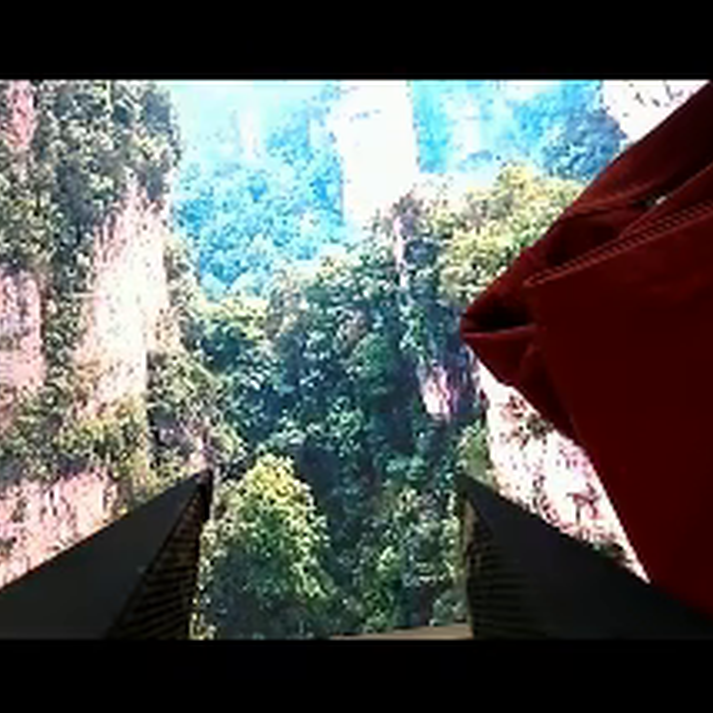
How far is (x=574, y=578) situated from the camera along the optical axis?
0.375 feet

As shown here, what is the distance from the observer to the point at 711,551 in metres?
0.413

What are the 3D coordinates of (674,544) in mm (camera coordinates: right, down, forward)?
(170, 101, 415)

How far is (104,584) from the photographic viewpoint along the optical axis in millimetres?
108

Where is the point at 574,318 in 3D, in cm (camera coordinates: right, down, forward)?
(11.2, -1.9, 40.1)

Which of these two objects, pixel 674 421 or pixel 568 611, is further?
pixel 674 421

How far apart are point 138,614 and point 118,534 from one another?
0.015 metres

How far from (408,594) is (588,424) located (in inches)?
7.46

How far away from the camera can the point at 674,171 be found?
43.7 centimetres

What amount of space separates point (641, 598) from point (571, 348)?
30.9 cm

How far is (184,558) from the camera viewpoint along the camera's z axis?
0.467 feet

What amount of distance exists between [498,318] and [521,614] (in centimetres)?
34.0

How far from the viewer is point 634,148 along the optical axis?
0.451 m

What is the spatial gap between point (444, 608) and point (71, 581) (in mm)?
443

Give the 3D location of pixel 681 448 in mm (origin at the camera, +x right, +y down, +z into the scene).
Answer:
(169, 48, 408)

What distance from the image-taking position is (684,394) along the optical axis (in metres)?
0.402

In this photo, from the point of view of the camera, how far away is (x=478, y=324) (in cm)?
46.2

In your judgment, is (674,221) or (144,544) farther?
(674,221)

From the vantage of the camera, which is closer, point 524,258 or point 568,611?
point 568,611

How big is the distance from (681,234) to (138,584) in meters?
0.353

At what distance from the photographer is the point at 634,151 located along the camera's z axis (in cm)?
45.1
